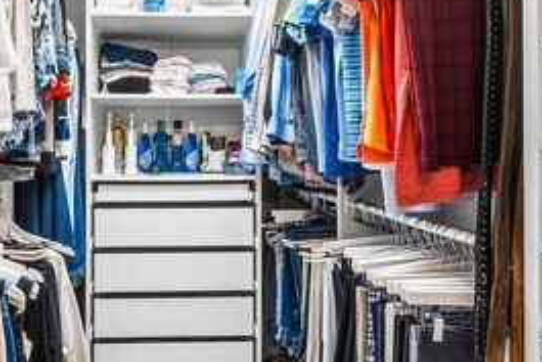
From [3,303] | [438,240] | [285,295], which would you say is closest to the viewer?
[3,303]

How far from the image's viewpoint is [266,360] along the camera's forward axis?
143 inches

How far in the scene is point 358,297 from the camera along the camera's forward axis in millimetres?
1844

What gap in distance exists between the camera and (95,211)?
10.3 ft

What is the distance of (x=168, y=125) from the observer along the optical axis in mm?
3610

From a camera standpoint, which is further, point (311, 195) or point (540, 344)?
point (311, 195)

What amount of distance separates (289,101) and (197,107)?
4.41 feet

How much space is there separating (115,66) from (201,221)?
0.84 metres

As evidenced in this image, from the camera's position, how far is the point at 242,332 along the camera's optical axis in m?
3.23

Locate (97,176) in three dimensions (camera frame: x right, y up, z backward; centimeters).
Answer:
(-77, 2, -314)

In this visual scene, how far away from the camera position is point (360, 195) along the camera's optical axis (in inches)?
106

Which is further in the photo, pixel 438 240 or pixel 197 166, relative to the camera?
pixel 197 166

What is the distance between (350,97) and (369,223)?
0.89 metres

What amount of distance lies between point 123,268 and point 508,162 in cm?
217

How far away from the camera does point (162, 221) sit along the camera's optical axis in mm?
3177

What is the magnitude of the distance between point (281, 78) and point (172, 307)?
1.28 metres

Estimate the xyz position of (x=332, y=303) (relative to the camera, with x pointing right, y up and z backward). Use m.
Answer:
(0.17, -0.35, -2.15)

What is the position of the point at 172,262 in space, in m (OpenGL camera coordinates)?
(-0.43, -0.36, -3.18)

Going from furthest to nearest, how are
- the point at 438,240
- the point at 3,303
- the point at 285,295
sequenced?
the point at 285,295
the point at 438,240
the point at 3,303

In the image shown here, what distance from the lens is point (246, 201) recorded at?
323 centimetres

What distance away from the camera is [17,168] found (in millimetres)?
2301

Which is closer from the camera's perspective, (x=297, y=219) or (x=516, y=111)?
(x=516, y=111)

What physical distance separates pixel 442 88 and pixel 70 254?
1556 millimetres
